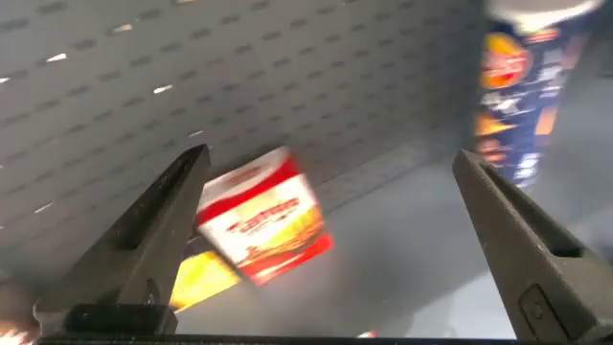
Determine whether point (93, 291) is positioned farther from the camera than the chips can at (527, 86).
no

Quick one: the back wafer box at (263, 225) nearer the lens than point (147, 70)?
no

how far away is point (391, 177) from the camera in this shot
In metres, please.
0.421 m

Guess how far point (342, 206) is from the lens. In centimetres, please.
42.3 cm

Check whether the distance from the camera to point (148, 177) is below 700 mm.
yes

